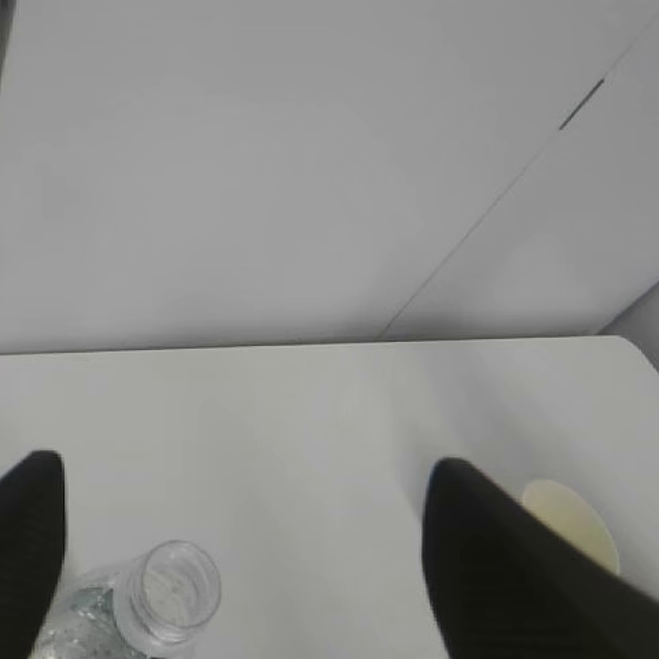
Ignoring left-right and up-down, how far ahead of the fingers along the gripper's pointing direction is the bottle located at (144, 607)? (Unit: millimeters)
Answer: 67 millimeters.
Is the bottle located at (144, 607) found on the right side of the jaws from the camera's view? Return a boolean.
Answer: False
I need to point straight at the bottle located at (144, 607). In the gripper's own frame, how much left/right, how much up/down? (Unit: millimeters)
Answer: 33 millimeters to the left, then 95 millimeters down.
